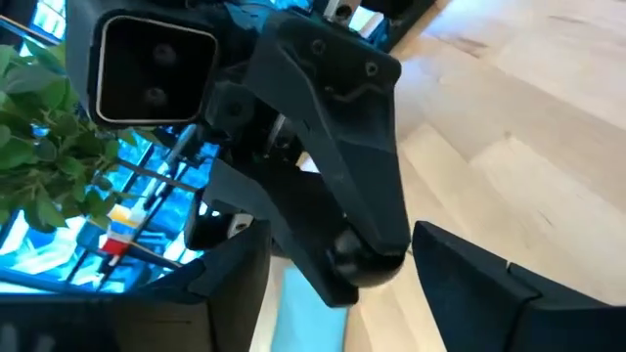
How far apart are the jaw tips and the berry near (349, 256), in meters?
0.012

